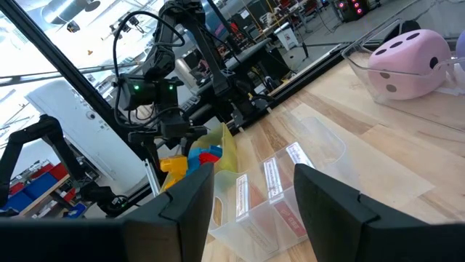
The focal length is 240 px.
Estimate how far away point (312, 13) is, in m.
4.94
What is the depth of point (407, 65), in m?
0.34
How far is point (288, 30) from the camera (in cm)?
455.5
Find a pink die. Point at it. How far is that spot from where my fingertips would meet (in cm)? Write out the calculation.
Where the fingertips would meet: at (255, 172), depth ~ 10.9 cm
Pink die: at (410, 54), depth ~ 33.6 cm
Ahead = object depth - fingertip depth = 33.6 - 10.9 = 22.7 cm
Right of the fingertips ~ 24.5 cm
Down from the fingertips ~ -13.0 cm
Total distance = sqrt(ahead**2 + right**2 + down**2) = sqrt(22.7**2 + 24.5**2 + (-13.0)**2) = 35.8 cm
